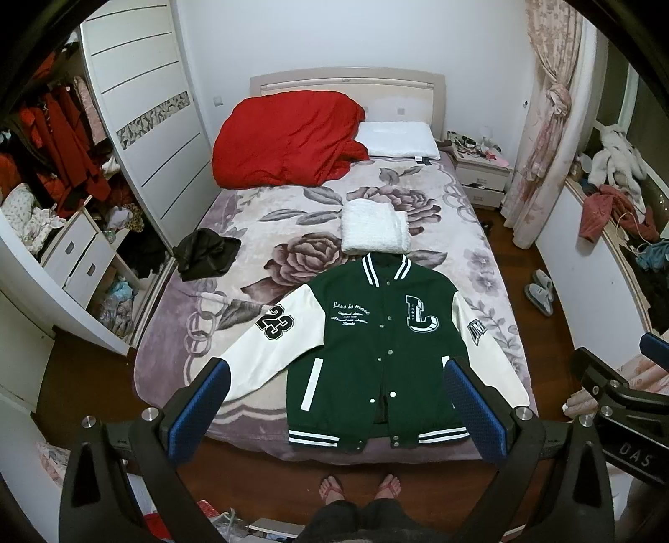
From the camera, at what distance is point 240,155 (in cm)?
130.2

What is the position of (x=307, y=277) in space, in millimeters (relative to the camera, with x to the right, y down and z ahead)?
(-108, -27, 976)

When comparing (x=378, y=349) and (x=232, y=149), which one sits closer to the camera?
(x=378, y=349)

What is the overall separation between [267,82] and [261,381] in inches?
78.55

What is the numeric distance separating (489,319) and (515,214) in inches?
52.96

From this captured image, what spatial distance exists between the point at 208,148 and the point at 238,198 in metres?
1.068

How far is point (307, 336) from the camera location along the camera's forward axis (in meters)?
0.794

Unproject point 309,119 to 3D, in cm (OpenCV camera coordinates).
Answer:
(-15.9, -97.4, 130.1)

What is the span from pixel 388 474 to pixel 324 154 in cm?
164.2

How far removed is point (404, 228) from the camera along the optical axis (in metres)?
1.010

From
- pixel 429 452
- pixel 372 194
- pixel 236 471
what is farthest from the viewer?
pixel 372 194

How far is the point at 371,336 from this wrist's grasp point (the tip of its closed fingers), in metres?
0.678

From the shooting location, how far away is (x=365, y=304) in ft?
2.840

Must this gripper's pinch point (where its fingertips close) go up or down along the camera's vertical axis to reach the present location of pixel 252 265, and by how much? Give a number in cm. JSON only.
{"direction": "up", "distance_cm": 11.2}

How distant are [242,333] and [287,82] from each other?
1.783 meters

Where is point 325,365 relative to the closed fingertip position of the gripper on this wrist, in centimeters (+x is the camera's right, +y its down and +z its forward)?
(-3.0, 20.4, 60.2)

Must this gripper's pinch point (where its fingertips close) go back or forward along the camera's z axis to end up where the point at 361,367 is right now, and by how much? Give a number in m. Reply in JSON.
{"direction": "forward", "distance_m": 0.599}

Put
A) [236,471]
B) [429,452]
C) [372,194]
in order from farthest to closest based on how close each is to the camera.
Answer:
[372,194]
[236,471]
[429,452]

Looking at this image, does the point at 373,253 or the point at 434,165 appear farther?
the point at 434,165

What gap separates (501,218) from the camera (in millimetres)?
1869

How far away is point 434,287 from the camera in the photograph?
0.900m

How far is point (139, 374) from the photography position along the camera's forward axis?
73.2cm

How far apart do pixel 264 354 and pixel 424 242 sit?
30.50 inches

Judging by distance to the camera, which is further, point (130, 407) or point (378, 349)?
point (130, 407)

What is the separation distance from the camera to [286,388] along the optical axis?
27.85 inches

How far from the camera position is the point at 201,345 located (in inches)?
31.97

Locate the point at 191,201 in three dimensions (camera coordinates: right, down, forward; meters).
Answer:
(-1.158, -0.663, 1.766)
